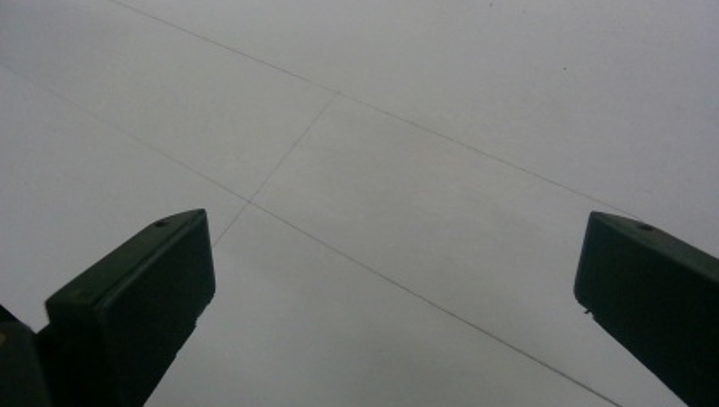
For this photo, is the spot at pixel (589, 138) or the spot at pixel (502, 306) closer to the camera? Tell me briefly.
The spot at pixel (502, 306) is in front.
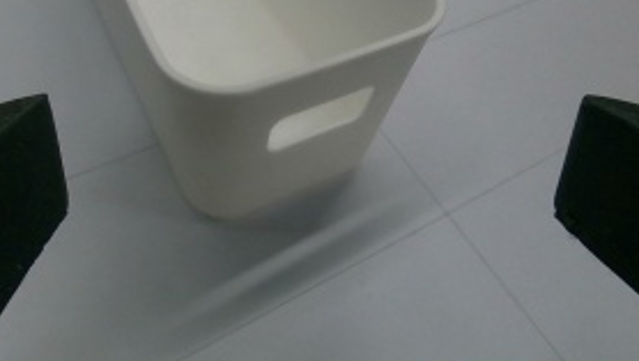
For this photo, is the spot at pixel (42, 350) or the spot at pixel (555, 242) closer to the camera? Tell me briefly.
The spot at pixel (42, 350) is in front.
